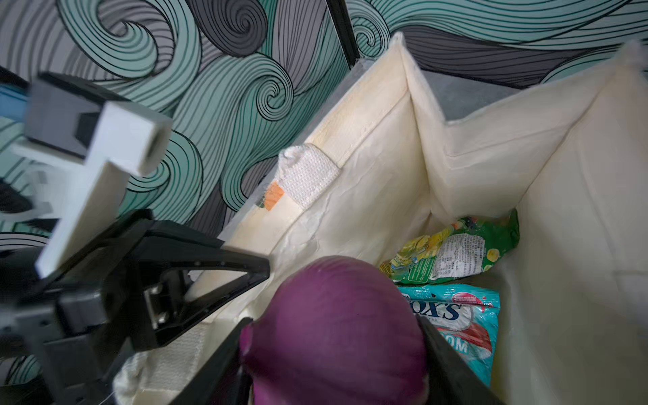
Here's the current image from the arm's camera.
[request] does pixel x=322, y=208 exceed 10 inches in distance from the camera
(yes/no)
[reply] no
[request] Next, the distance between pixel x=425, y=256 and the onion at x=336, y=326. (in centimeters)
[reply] 21.4 centimeters
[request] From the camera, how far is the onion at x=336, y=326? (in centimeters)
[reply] 7.0 centimeters
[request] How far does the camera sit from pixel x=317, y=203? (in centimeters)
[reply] 17.2 centimeters
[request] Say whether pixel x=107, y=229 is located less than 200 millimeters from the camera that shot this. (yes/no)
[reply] yes
